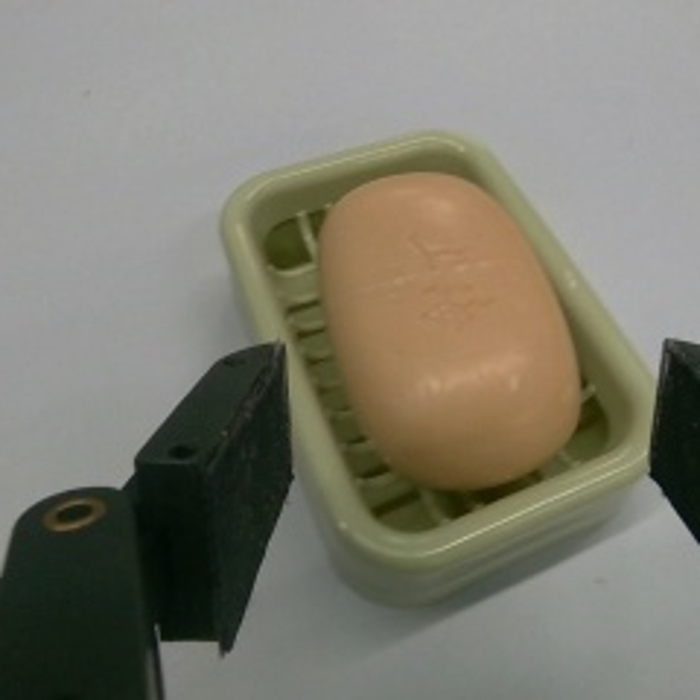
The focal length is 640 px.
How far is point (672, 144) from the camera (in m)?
0.245
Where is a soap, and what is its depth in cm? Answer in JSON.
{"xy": [453, 354], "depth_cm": 14.1}
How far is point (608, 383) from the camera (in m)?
0.163
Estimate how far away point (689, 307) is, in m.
0.205
